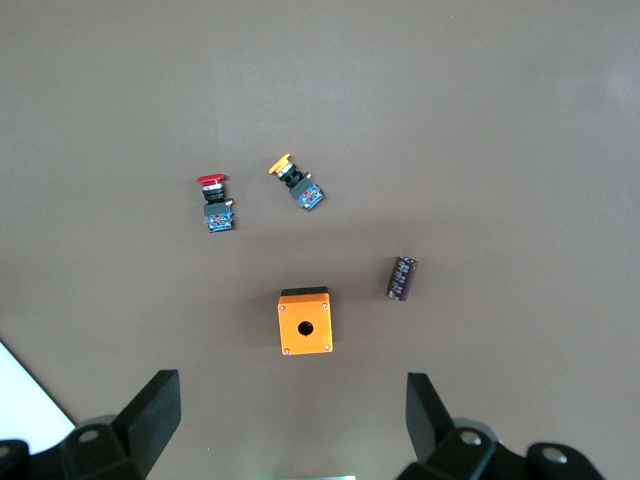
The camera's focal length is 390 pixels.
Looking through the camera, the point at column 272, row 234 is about 57.5 cm away.
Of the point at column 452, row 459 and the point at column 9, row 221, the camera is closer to the point at column 452, row 459.
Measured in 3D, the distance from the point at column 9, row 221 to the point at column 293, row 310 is 43.8 cm.
